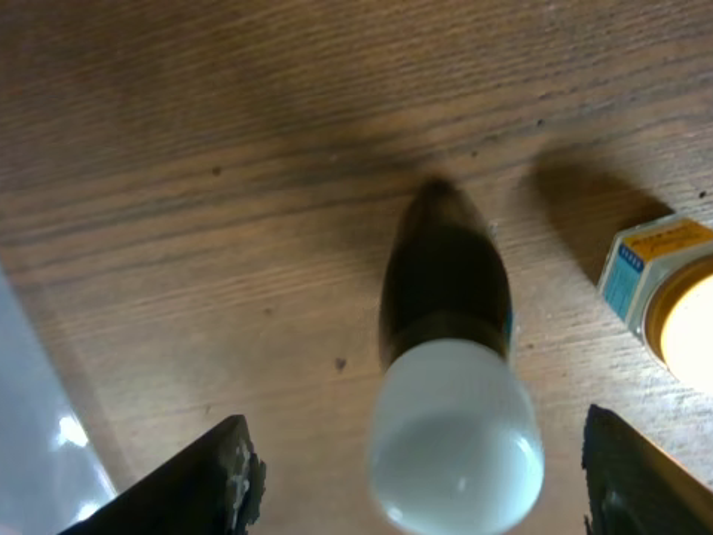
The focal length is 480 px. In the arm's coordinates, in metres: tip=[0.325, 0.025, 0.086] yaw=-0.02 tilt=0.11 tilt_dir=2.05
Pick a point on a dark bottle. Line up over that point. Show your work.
Dark bottle: at (456, 455)
Where the gripper would land: (397, 442)
Offset right in the picture ~ 0.010 m
Offset up in the picture ~ 0.010 m, after correcting for the viewing angle (in raw pixels, the point is below the landing spot)
Picture right, in the arm's axes = (cos(yaw), sin(yaw)) = (cos(-0.02), sin(-0.02)) = (1.000, -0.020)
Picture up, in the arm's axes = (-sin(yaw), cos(yaw)) = (0.020, 1.000)
Move = offset right * picture right + offset up * picture up = 0.010 * (1.000, -0.020) + 0.010 * (0.020, 1.000) = (0.010, 0.010) m
Target = tip + move = (0.325, 0.025) + (0.010, 0.010) = (0.335, 0.035) m
Distance to move = sqrt(0.010**2 + 0.010**2) = 0.014 m
Lined up before the move (within 0.02 m)? 0.014 < 0.02, so yes
